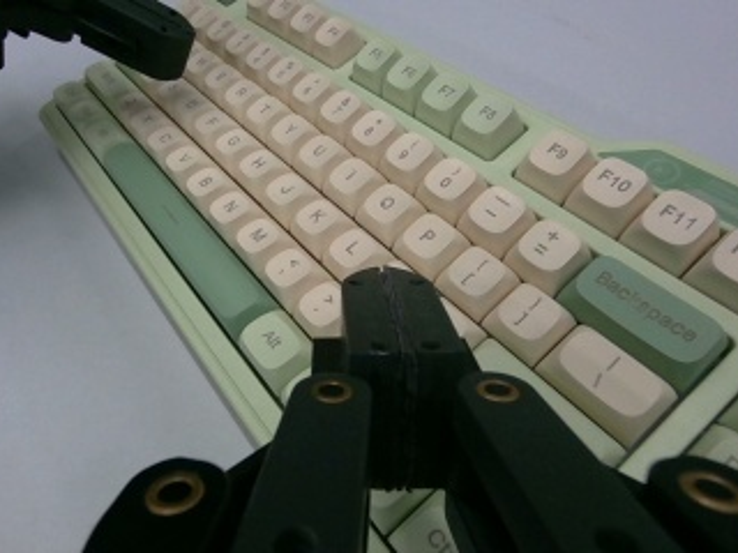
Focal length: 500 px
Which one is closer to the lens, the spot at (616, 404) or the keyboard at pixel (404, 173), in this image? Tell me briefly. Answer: Should be the spot at (616, 404).
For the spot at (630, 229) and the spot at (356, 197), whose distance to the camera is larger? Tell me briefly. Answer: the spot at (356, 197)
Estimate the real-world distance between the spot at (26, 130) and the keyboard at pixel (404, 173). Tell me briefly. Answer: Looks like 9.6 inches.
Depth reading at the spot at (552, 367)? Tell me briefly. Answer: That's 5.0 inches.
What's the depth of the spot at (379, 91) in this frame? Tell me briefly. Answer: 7.8 inches or so.
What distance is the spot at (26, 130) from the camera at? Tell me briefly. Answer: Depth: 11.0 inches.
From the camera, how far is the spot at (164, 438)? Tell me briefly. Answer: I'd say 6.4 inches.
